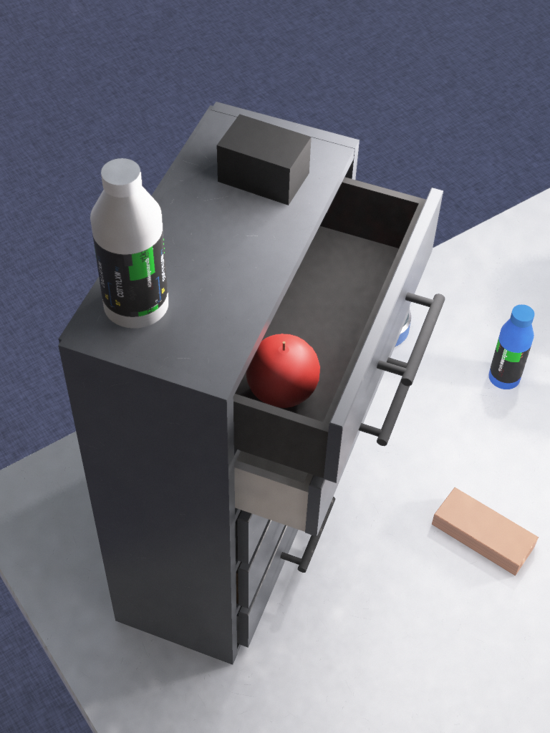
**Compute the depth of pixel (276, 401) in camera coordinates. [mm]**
approx. 1025 mm

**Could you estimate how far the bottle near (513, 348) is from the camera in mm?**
approx. 1546 mm

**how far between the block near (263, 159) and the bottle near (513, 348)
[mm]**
approx. 622 mm

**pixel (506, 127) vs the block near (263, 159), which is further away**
pixel (506, 127)

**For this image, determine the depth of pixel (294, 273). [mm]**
approx. 1038 mm

